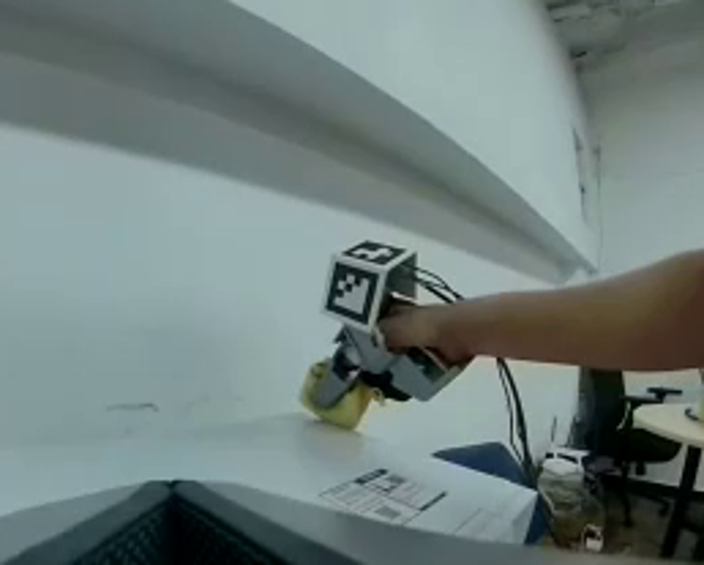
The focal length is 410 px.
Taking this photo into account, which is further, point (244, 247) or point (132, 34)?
point (244, 247)

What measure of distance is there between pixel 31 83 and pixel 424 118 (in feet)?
2.344

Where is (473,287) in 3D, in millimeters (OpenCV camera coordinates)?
(390, 17, 1426)

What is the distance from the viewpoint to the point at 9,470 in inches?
8.80

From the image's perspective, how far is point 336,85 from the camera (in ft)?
2.258

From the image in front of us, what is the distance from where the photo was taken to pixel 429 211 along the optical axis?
3.857 ft

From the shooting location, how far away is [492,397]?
1604 mm

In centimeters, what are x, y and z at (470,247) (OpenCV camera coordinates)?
(37.9, -11.0, 141.3)

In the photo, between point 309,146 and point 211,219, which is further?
point 309,146

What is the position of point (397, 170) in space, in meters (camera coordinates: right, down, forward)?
(0.115, -0.265, 1.039)

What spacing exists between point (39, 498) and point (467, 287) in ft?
4.316

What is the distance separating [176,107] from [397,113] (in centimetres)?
43.6

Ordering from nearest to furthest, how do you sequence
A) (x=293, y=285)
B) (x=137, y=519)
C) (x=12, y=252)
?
(x=137, y=519), (x=12, y=252), (x=293, y=285)

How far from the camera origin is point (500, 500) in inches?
13.65

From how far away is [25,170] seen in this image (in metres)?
0.358

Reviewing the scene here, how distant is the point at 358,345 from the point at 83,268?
33.4 centimetres

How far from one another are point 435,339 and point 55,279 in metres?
0.424

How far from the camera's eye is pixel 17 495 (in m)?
0.192

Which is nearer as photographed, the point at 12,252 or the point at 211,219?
the point at 12,252

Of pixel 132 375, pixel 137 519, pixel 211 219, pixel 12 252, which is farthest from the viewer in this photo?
pixel 211 219

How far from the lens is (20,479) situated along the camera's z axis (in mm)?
216

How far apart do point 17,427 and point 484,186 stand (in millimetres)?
1270

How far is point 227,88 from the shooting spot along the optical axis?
0.618m
